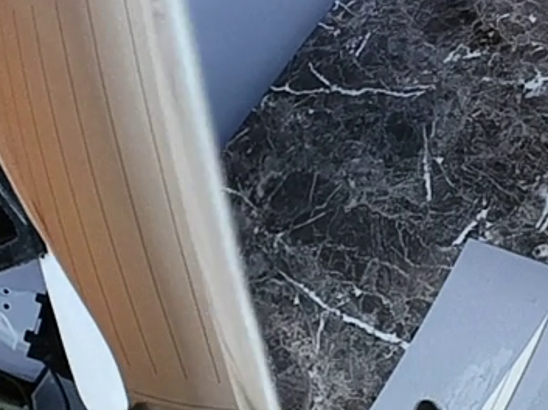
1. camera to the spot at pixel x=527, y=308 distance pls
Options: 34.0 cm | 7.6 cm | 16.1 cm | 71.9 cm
34.0 cm
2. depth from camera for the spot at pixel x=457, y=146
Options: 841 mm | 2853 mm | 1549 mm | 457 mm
457 mm
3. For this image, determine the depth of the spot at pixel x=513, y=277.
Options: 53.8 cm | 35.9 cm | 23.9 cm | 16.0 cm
35.9 cm
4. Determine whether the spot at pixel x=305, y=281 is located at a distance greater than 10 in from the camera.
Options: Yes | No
Yes
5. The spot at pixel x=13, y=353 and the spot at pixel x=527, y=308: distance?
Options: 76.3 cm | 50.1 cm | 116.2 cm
76.3 cm
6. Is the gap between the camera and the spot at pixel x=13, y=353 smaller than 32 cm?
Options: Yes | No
No
